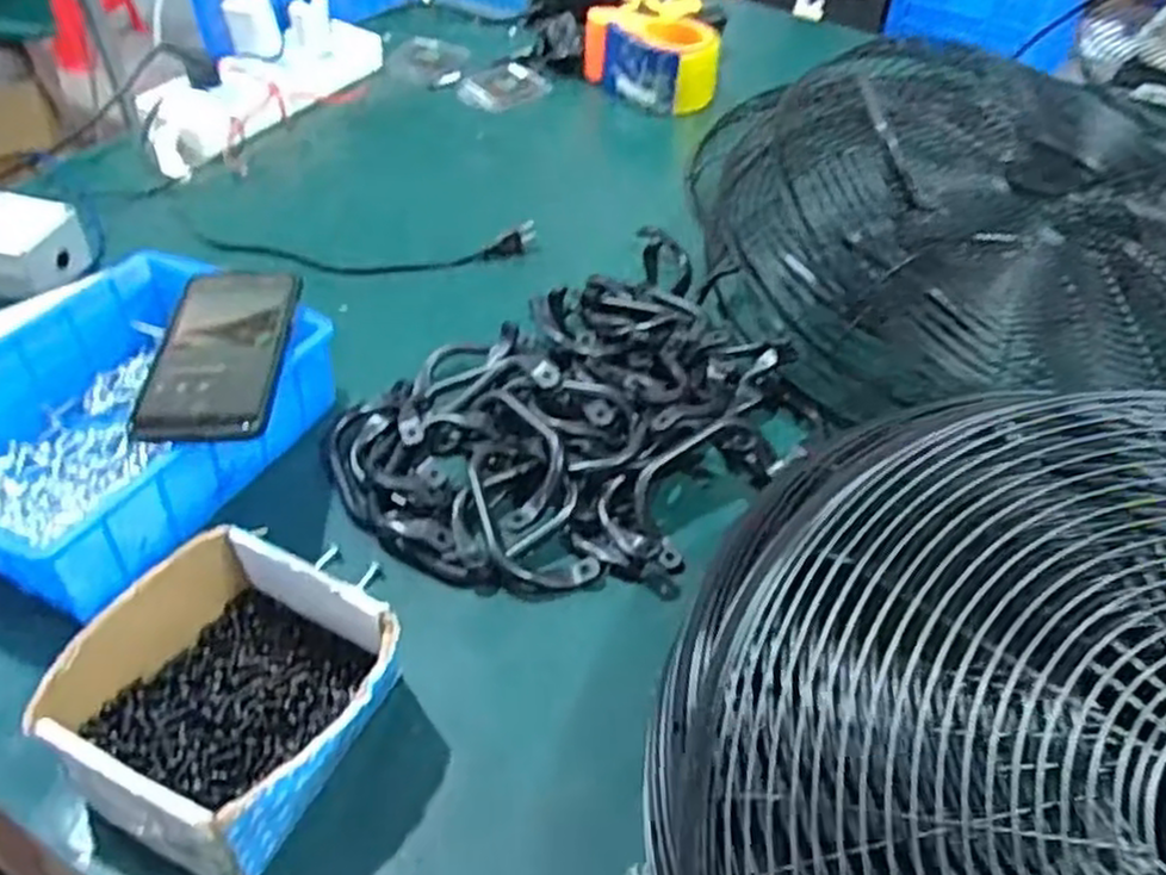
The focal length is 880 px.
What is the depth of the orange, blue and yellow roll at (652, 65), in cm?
103.3
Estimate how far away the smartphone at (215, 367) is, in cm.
56.7
